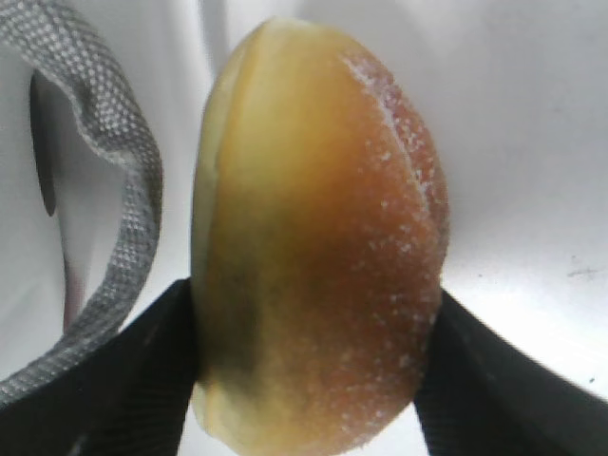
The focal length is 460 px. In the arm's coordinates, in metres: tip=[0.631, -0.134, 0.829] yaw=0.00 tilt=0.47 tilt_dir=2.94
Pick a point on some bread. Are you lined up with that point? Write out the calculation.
Bread: pixel (323, 257)
Spot straight below the gripper: (301, 308)
Gap right in the image ≈ 0.016 m
Gap up in the image ≈ 0.028 m
Image right, in the arm's axes = (cos(yaw), sin(yaw)) = (cos(0.00), sin(0.00)) = (1.000, 0.000)
Image up, in the arm's axes = (-sin(yaw), cos(yaw)) = (0.000, 1.000)
Move = gap right × image right + gap up × image up = 0.016 × (1.000, 0.000) + 0.028 × (0.000, 1.000) = (0.016, 0.028) m
Target = tip + move = (0.631, -0.134) + (0.016, 0.028) = (0.647, -0.106) m
Distance to move = √(0.016² + 0.028²) = 0.032 m
Lined up (within 0.02 m)? 0.032 ≥ 0.02, so no
